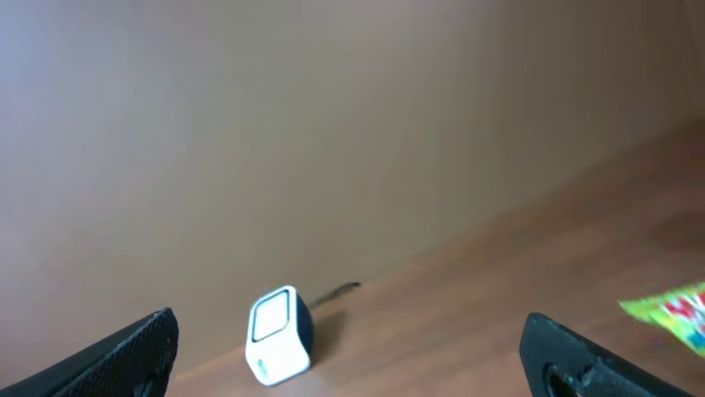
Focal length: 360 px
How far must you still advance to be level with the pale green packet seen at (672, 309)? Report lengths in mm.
137 millimetres
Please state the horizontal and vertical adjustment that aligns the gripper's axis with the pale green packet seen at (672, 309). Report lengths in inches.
right: 9.5 inches, down: 4.6 inches
